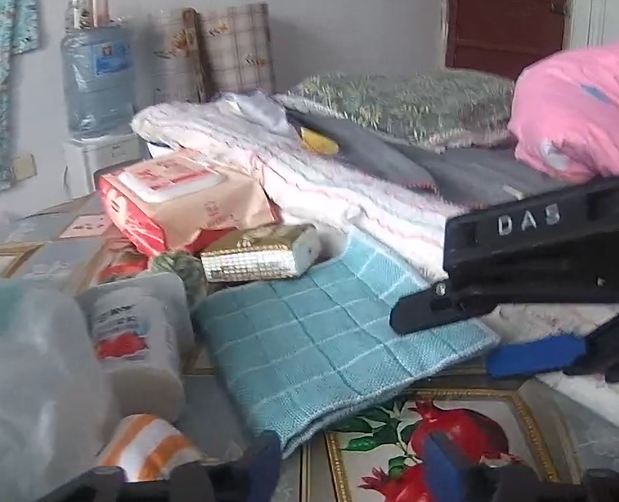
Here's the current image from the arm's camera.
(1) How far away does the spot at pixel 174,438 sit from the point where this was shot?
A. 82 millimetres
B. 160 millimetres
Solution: B
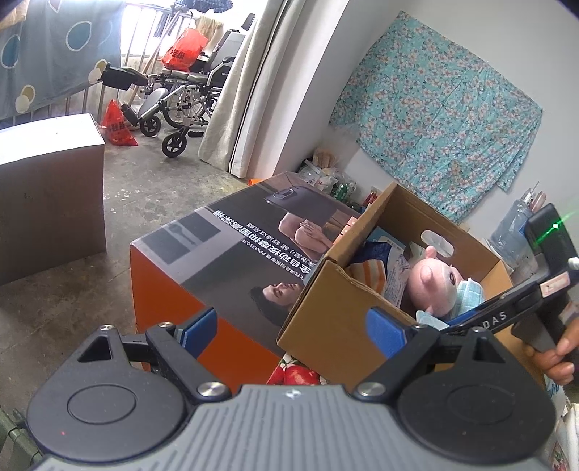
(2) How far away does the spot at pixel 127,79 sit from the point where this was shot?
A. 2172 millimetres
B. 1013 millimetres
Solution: B
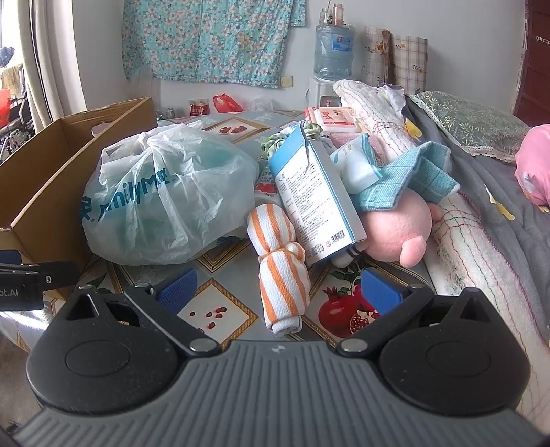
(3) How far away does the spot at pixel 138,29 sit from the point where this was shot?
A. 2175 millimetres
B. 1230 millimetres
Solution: B
